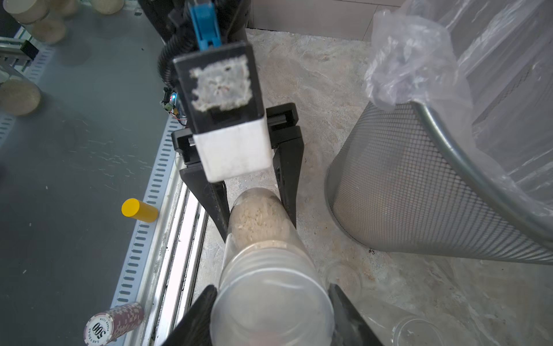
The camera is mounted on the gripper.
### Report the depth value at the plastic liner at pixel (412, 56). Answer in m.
0.134

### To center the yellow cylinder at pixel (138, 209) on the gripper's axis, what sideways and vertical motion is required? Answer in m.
left: 0.222, down: 0.096

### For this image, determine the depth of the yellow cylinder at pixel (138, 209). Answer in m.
0.330

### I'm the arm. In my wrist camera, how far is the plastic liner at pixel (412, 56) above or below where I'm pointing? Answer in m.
up: 0.101

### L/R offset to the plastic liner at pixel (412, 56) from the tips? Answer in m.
right: 0.099

